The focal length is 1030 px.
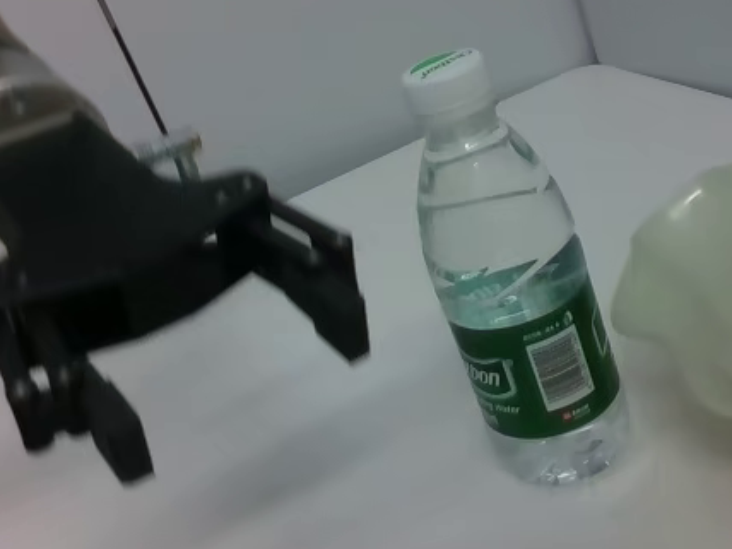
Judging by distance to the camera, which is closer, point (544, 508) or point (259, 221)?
point (259, 221)

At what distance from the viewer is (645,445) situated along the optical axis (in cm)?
42.6

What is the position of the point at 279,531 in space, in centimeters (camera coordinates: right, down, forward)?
(-3.8, 11.2, 46.5)

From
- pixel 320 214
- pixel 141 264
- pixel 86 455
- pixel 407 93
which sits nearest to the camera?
pixel 141 264

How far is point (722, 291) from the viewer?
0.464m

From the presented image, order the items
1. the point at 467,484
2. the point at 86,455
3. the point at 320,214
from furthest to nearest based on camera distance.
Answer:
the point at 320,214
the point at 86,455
the point at 467,484

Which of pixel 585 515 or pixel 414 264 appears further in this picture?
pixel 414 264

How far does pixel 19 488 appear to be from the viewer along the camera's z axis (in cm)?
57.8

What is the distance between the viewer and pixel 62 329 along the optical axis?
1.007 feet

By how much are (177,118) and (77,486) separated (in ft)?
1.122

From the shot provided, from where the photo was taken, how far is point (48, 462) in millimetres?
592

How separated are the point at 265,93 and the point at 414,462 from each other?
0.428m

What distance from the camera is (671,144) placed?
666 millimetres

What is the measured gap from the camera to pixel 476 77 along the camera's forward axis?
1.160 feet

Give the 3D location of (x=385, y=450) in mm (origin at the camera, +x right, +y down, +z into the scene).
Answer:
(9, 82, 488)

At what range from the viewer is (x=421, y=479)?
1.507 feet

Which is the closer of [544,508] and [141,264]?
[141,264]

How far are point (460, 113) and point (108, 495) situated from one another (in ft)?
0.974

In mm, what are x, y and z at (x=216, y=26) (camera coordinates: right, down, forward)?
(-114, -190, 792)

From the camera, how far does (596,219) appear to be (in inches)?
24.11

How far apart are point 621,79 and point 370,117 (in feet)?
0.669

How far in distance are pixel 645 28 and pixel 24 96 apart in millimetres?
531

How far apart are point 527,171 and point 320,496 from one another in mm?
190
